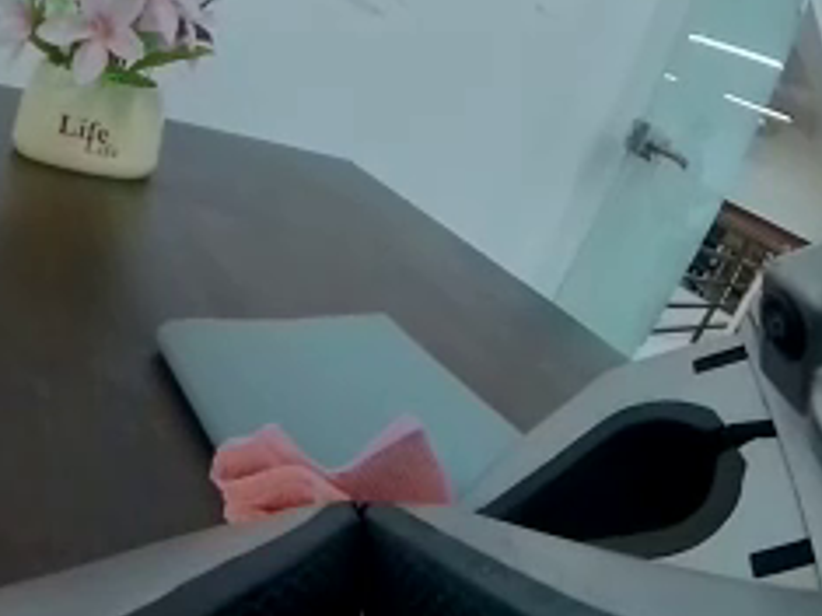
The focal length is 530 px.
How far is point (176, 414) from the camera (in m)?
0.219
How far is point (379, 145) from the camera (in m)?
0.914
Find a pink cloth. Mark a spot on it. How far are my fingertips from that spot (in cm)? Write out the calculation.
Where the fingertips would meet: pixel (403, 493), depth ~ 11.0 cm
Pink cloth: pixel (264, 477), depth ~ 13.2 cm
Forward = object depth - fingertip depth = 13.2 - 11.0 = 2.2 cm
Right of the fingertips ~ -3.5 cm
Down from the fingertips ~ 0.7 cm
Distance = sqrt(forward**2 + right**2 + down**2) = sqrt(2.2**2 + (-3.5)**2 + 0.7**2) = 4.2 cm
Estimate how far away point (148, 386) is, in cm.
22.8
